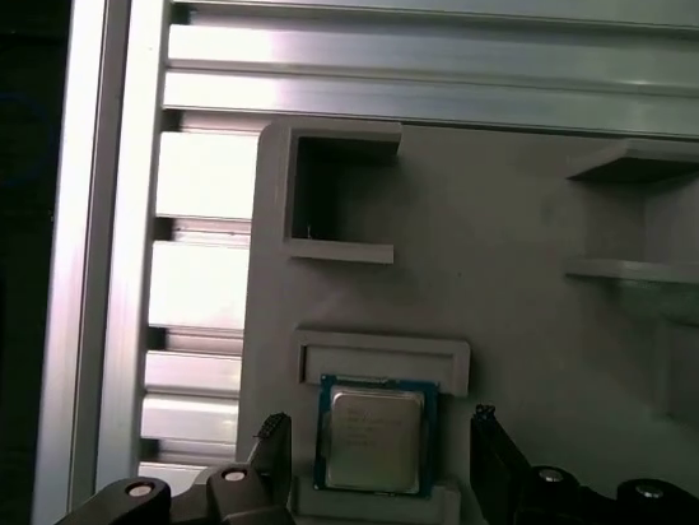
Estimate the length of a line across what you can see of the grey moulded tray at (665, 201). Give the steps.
True span ≈ 3.8 cm
Opposite edges: (654, 281), (659, 142)
Span in pixels = sqrt((659 - 654)^2 + (281 - 142)^2) = 139 px
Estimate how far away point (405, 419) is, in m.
0.159
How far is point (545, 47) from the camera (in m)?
0.184
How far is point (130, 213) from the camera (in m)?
0.185
